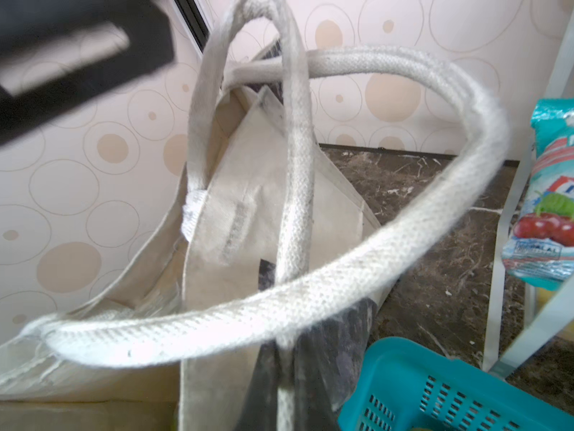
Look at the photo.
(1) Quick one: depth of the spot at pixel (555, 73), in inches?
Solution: 8in
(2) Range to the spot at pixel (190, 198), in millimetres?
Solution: 149mm
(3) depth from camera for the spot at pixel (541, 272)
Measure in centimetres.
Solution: 14cm
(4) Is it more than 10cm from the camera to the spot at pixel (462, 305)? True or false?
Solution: True
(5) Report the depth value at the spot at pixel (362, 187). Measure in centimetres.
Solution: 48cm
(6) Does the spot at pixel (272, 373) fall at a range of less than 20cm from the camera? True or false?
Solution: True
